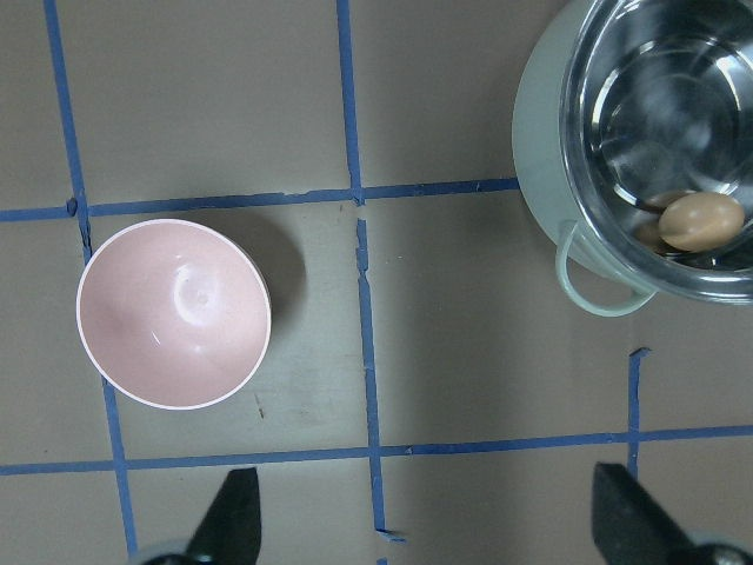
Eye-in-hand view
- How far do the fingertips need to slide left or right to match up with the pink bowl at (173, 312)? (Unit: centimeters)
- 19.4cm left
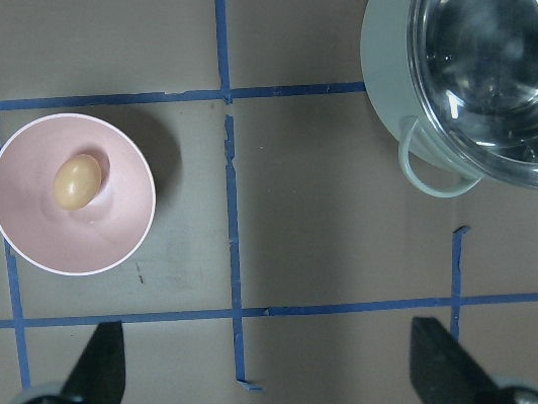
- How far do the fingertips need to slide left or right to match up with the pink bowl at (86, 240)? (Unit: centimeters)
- 15.7cm left
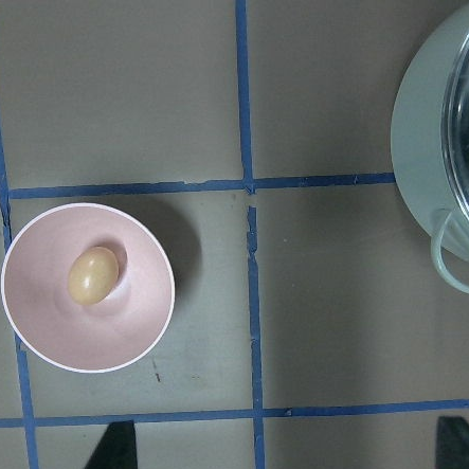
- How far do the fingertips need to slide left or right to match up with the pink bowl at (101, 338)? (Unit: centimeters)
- 15.1cm left
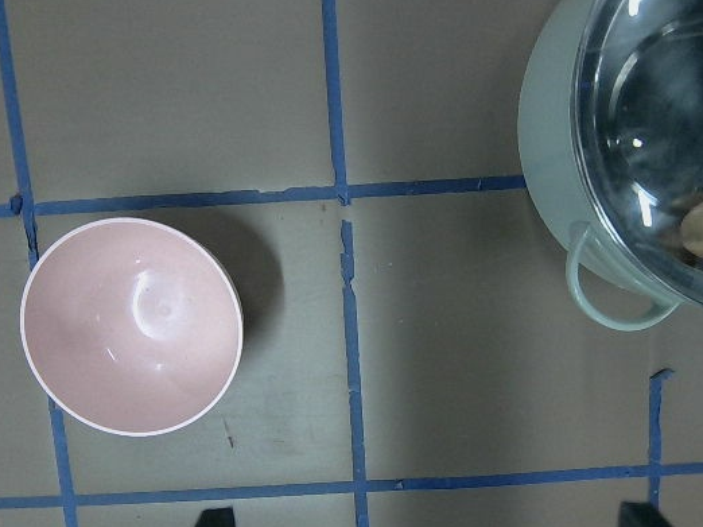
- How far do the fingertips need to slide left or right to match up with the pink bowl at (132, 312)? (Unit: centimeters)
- 19.8cm left
